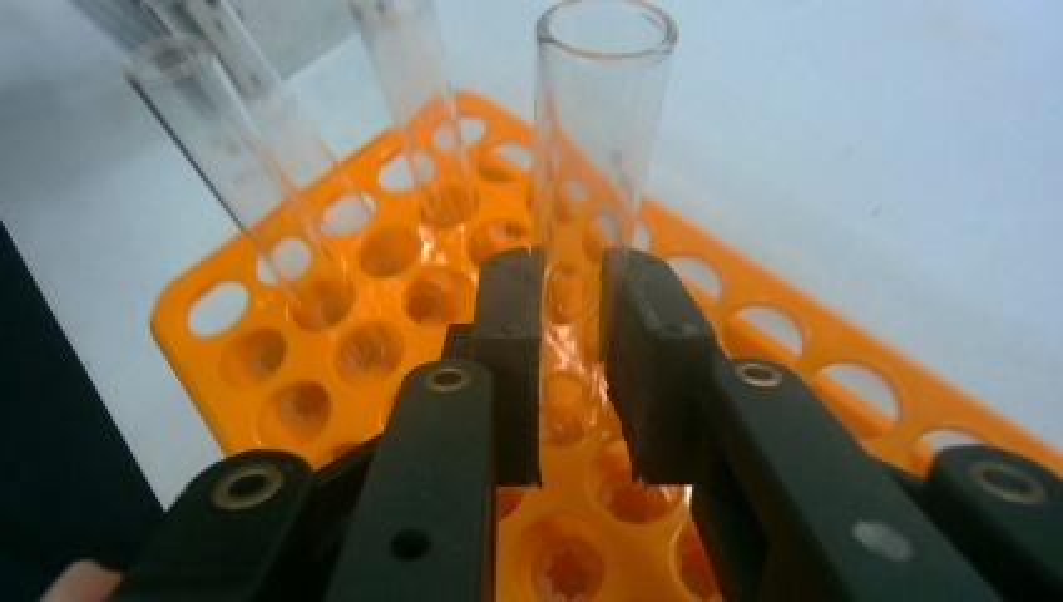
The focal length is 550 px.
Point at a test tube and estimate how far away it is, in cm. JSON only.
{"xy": [179, 81], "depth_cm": 9.4}
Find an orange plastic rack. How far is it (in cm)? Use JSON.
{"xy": [289, 385], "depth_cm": 13.4}
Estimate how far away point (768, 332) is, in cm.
13.1
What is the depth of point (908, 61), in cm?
23.7
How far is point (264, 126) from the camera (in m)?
0.267
